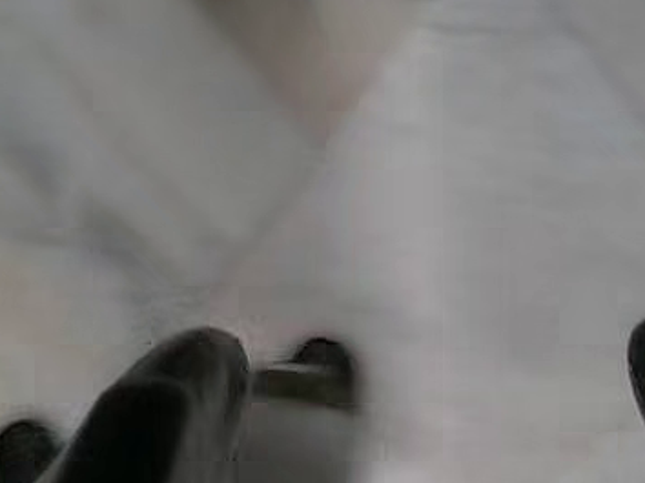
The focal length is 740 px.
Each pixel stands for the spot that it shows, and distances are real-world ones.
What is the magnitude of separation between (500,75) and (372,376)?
271 millimetres

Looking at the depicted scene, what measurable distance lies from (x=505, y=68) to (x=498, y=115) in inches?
1.55

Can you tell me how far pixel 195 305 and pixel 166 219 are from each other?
0.077 meters

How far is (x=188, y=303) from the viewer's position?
0.626 m

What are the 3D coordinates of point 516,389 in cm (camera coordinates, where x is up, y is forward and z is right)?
(-12.4, 60.8, 16.2)

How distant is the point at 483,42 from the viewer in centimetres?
62.7

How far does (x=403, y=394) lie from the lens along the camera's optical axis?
613 mm

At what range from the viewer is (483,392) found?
610 millimetres

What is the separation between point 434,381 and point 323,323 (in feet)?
0.346

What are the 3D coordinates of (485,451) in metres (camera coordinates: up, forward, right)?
(-0.177, 0.607, 0.137)

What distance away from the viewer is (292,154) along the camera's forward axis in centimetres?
62.9

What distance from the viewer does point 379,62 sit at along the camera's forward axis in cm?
62.9

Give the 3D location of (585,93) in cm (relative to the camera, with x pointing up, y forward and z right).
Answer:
(12.1, 62.1, 21.8)

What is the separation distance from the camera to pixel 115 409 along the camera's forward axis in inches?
2.71

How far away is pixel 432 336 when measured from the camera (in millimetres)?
615

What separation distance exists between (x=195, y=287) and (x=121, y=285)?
0.064 metres

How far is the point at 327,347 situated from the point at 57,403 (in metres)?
0.238

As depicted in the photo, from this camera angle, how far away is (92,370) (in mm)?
627
